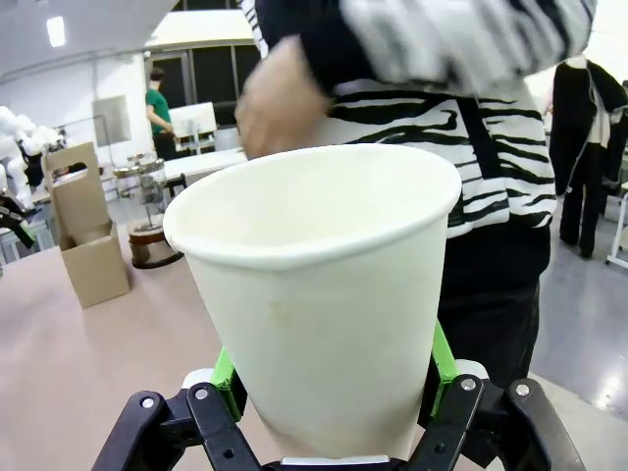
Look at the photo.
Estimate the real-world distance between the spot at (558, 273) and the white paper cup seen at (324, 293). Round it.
They're about 262cm apart.

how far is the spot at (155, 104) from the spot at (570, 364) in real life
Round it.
Just about 443cm.

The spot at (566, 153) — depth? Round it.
Looks like 215cm.

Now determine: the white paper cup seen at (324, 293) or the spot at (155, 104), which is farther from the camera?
the spot at (155, 104)

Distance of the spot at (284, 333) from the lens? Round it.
Close to 8cm.

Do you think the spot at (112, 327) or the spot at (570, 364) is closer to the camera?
The nearer one is the spot at (112, 327).

